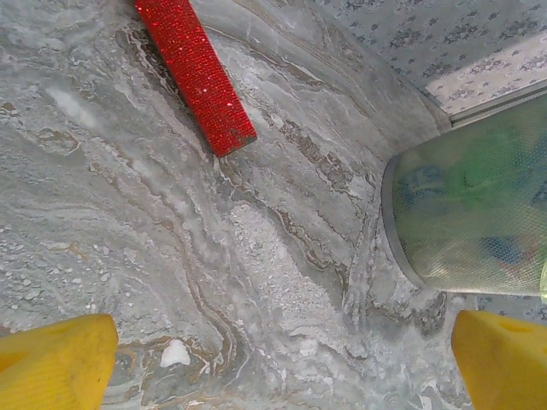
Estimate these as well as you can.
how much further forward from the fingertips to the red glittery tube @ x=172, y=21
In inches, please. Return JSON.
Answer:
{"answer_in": 8.2}
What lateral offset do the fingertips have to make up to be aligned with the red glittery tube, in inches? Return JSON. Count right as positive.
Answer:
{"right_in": -3.2}
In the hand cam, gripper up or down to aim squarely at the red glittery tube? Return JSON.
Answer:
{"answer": "up"}
